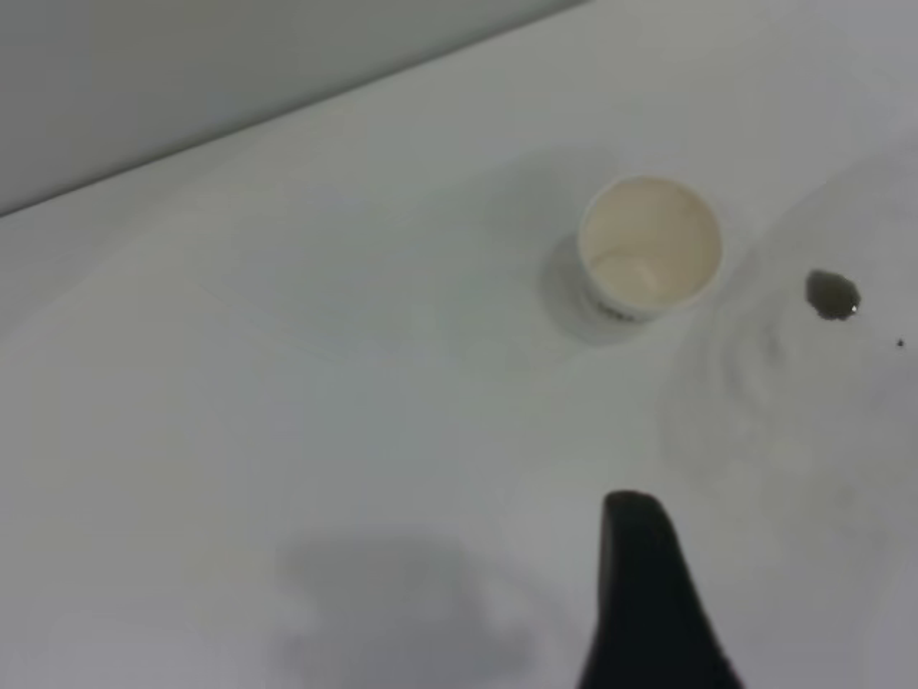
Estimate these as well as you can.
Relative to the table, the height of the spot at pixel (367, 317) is 0.0 inches.
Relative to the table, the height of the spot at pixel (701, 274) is 2.7 inches.
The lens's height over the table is 25.1 inches.
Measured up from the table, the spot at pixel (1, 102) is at 4.9 inches.
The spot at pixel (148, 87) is 3.3 inches above the table.
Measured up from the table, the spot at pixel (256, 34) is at 3.7 inches.
